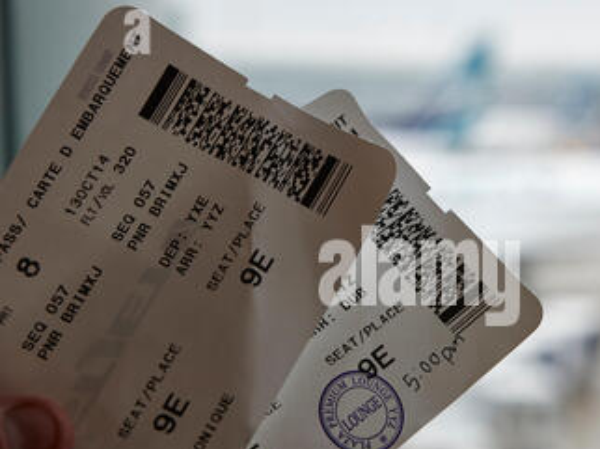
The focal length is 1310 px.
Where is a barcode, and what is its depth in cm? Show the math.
Pixel: (245, 140)
Edge pixels: (153, 90), (340, 192)
Size in pixels = sqrt((340 - 153)^2 + (192 - 90)^2) = 213 px
Actual size ≈ 5.3 cm
Depth = focal length * actual size / size in pixels = 1310 * 5.3 / 213 = 32.6 cm
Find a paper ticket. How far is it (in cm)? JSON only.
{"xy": [356, 382], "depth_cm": 34.6}
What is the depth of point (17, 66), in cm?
50.9
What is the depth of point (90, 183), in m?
0.33
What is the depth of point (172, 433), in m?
0.33
